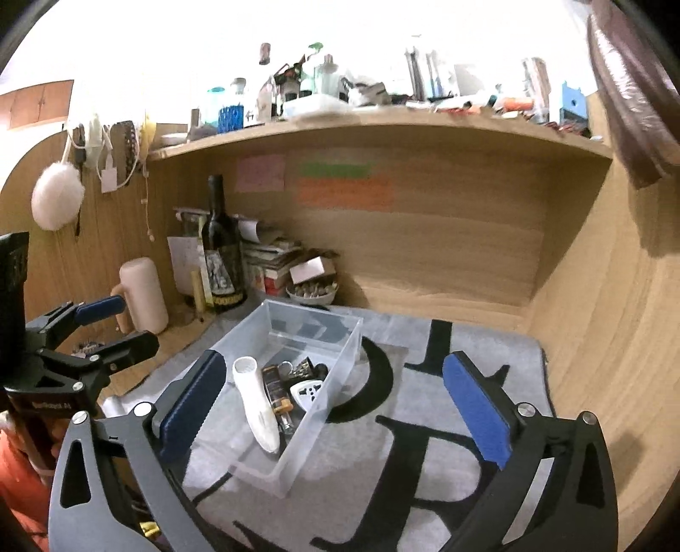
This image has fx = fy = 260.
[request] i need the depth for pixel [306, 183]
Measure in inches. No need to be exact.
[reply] I'd estimate 21 inches.
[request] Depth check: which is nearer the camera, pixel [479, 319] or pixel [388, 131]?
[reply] Going with pixel [388, 131].
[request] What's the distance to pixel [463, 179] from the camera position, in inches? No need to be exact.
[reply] Roughly 16 inches from the viewpoint.
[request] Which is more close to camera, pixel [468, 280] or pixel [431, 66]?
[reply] Pixel [431, 66], by the look of it.
